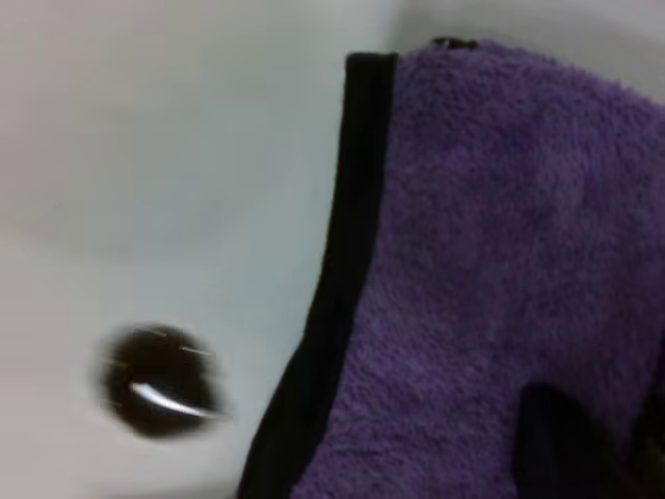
### Before the grasp: does the stain near [159, 379] fit within a 0.05m grip aperture?
yes

### Range to the stain near [159, 379]? (Unit: metres)
about 0.148m

